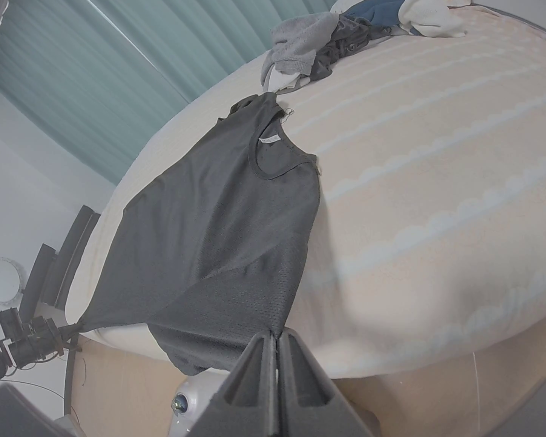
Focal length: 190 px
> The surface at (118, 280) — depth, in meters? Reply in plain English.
Along the camera's viewing axis, the surface at (118, 280) is 0.327 meters out.
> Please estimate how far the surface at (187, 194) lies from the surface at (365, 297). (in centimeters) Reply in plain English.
The surface at (365, 297) lies at a distance from the surface at (187, 194) of about 31.8 centimeters.
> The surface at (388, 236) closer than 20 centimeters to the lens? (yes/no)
yes
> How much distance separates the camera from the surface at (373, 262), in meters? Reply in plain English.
The surface at (373, 262) appears at a camera distance of 0.137 meters.
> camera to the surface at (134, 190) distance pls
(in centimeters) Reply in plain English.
The surface at (134, 190) sits 69.1 centimeters from the camera.
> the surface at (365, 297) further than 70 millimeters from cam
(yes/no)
yes
